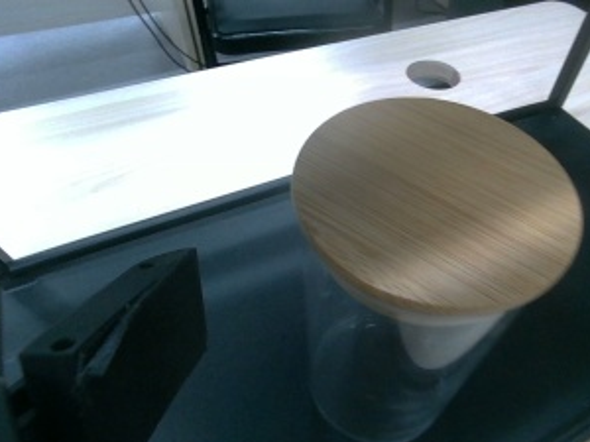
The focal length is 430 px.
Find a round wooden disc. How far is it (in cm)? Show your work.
Location: (437, 205)
Edge pixels: (295, 207), (579, 207)
Span in the image = 579 - 295 = 284 px
True span ~ 6.5 cm
Depth = focal length * true span / span in the image = 430 * 6.5 / 284 = 9.8 cm
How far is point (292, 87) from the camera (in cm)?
36.3
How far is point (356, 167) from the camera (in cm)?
10.2
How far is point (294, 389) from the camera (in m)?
0.20
